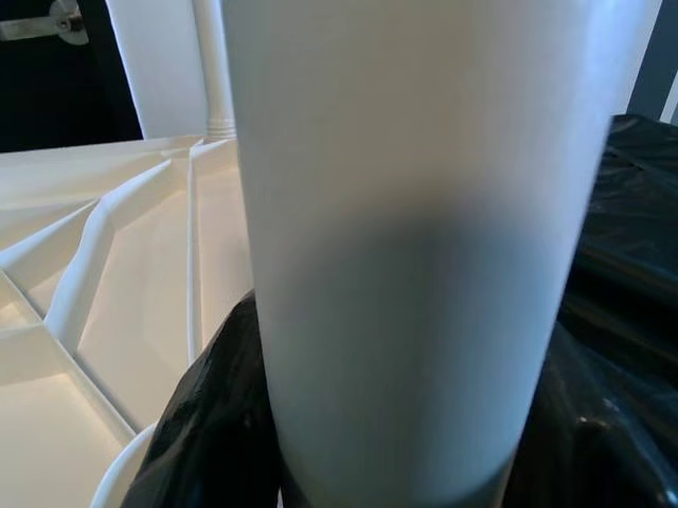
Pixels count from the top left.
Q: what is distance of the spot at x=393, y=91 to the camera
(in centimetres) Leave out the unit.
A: 4.4
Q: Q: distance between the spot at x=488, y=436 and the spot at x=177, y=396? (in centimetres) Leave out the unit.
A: 4.4
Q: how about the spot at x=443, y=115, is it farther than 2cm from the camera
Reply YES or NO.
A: YES
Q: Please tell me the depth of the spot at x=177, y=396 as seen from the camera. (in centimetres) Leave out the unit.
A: 6.2
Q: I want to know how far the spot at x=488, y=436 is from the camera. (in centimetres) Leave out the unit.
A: 5.5
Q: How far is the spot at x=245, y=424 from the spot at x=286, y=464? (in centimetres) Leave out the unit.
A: 1.1
